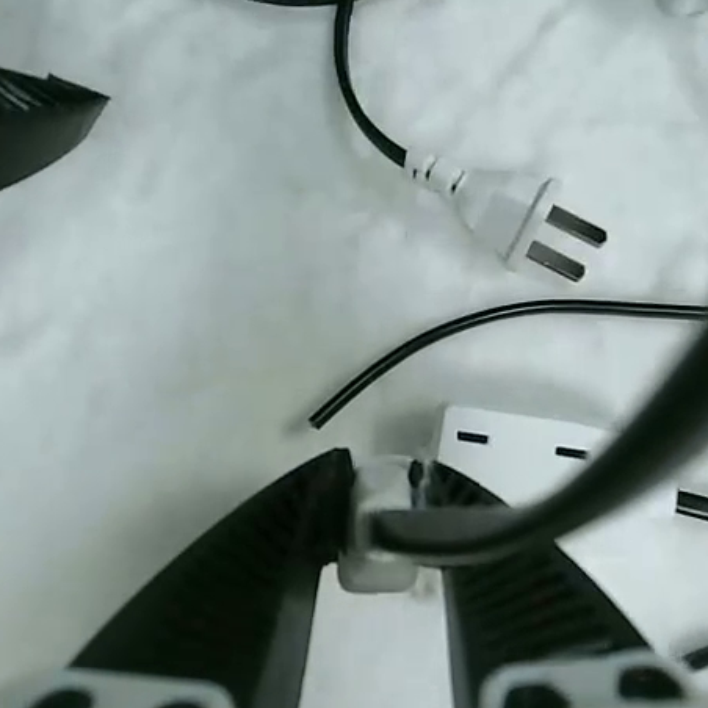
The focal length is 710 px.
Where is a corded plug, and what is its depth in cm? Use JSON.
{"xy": [503, 205], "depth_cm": 18.8}
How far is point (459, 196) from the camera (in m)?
0.19
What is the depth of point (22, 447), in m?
0.18
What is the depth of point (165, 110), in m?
0.21
